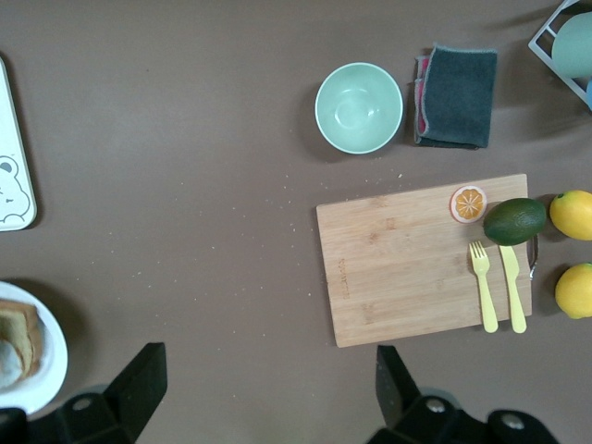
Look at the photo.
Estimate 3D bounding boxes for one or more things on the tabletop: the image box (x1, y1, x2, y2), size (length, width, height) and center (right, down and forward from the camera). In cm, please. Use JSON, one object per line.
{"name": "folded dark cloth", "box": [415, 45, 497, 148], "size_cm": [14.1, 11.3, 4.4], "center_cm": [23.0, -18.0, 51.3]}
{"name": "mint green bowl", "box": [315, 62, 403, 154], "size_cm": [11.7, 11.6, 4.9], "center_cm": [8.6, -15.9, 51.2]}

